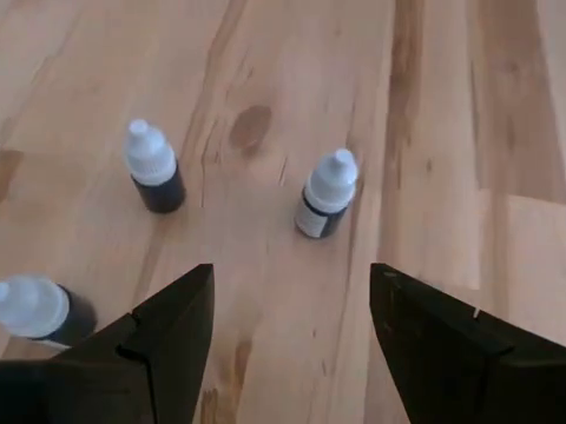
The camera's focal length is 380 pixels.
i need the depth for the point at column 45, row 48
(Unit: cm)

Looks like 20.3 centimeters.

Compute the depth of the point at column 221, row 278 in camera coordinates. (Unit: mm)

About 158 millimeters.

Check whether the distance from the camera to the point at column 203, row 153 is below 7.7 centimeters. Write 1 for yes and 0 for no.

0

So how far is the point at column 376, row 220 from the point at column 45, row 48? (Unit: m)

They're about 0.200 meters apart.

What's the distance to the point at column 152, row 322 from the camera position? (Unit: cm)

I'd estimate 6.8 centimeters.

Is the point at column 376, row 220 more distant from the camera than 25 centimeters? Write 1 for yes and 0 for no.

0

